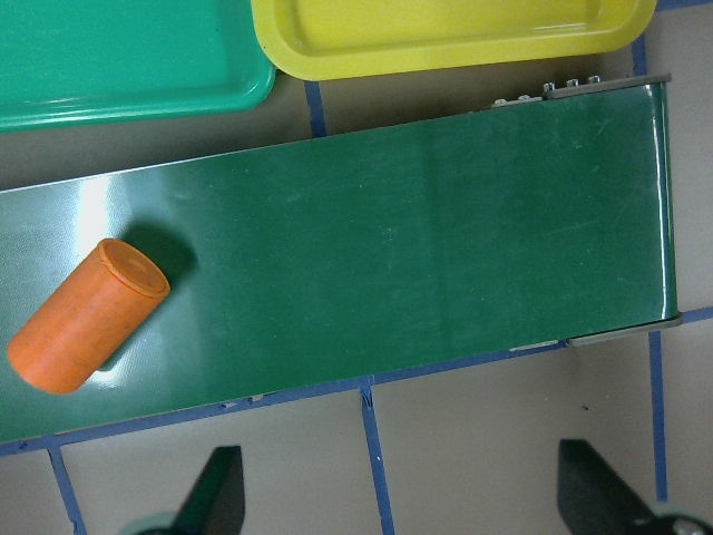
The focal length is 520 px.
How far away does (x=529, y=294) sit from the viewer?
1.071 ft

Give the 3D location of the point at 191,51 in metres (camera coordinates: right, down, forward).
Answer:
(-0.112, -0.145, 0.347)

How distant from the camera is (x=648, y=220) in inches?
12.72

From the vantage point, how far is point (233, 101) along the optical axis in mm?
334

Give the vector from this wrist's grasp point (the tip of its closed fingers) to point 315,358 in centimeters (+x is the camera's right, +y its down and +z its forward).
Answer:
(-3.9, -0.1, 16.4)

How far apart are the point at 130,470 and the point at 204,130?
0.874ft

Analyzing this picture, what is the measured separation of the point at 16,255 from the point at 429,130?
0.834 feet

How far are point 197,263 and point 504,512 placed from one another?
32.6 cm

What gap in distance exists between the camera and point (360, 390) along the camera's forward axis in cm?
40.4

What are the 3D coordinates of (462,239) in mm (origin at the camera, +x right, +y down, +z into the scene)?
(64, -17, 317)

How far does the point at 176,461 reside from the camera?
40.4cm

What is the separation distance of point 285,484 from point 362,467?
6.3 centimetres

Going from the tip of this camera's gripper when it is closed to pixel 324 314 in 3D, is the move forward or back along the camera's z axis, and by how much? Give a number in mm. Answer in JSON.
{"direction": "forward", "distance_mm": 160}

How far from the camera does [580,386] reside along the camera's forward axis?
0.417 metres

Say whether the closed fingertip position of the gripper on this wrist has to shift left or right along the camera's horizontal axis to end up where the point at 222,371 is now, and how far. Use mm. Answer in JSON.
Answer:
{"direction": "left", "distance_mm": 97}

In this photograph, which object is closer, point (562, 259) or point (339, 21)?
point (562, 259)

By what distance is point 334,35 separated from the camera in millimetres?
352

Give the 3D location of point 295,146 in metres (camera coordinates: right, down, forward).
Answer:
(-0.037, -0.070, 0.301)

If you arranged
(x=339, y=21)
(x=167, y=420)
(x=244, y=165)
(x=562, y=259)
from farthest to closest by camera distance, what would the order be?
(x=167, y=420), (x=339, y=21), (x=562, y=259), (x=244, y=165)

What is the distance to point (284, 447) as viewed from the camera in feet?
1.339

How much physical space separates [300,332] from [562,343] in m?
0.216

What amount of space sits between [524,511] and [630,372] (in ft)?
0.476

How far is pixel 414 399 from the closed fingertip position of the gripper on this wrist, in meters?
0.255

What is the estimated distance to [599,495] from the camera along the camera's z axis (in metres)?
0.118

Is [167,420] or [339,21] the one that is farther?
[167,420]

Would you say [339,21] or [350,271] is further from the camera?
[339,21]

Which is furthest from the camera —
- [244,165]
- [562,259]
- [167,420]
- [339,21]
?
[167,420]
